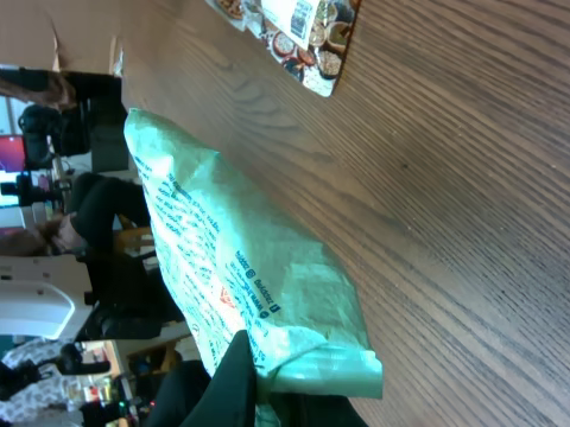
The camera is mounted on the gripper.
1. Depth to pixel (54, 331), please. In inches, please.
14.0 in
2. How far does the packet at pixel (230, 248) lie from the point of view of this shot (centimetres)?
9.5 cm
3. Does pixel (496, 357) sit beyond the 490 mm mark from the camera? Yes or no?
no
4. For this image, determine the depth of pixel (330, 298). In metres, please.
0.083 m
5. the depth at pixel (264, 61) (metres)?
0.350 m
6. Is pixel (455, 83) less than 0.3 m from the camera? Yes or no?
yes
